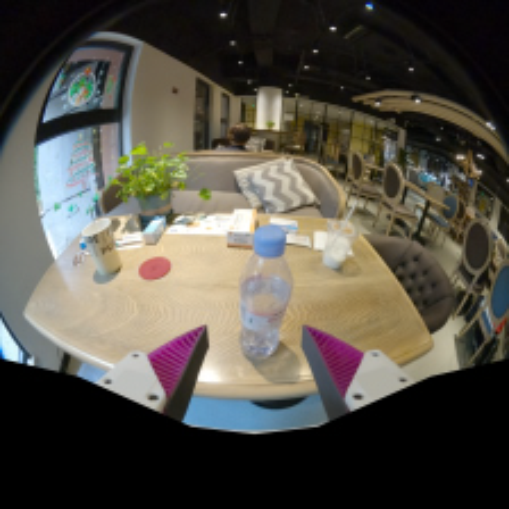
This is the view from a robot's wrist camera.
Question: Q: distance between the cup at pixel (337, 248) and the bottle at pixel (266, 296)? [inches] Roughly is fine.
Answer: A straight line from the cup at pixel (337, 248) to the bottle at pixel (266, 296) would be 13 inches long.

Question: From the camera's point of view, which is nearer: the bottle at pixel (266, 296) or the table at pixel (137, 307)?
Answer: Of the bottle at pixel (266, 296) and the table at pixel (137, 307), the camera is closer to the bottle.

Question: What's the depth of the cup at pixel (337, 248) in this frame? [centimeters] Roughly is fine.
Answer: The cup at pixel (337, 248) has a depth from the camera of 48 centimeters.

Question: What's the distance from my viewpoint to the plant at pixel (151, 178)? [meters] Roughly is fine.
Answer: In camera coordinates, the plant at pixel (151, 178) has a depth of 0.54 meters.

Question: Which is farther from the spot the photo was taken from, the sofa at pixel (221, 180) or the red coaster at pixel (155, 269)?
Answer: Between the sofa at pixel (221, 180) and the red coaster at pixel (155, 269), the object deeper in the scene is the sofa.

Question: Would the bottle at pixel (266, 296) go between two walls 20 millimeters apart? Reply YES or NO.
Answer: NO

